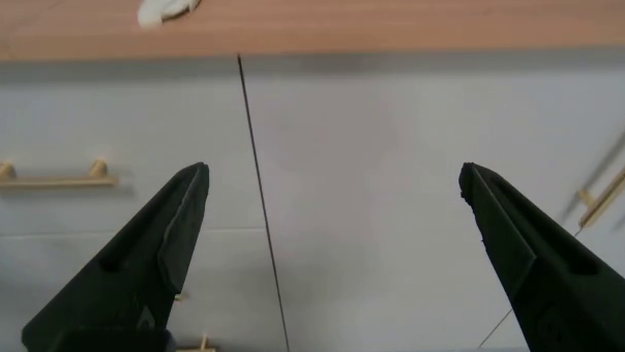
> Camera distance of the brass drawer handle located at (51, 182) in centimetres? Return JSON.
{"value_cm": 33.1}
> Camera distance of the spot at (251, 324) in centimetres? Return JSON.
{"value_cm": 64.8}
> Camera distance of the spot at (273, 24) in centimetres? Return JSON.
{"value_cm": 22.9}
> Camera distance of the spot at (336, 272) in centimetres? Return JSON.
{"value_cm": 52.8}
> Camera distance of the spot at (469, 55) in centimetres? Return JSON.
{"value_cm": 26.5}
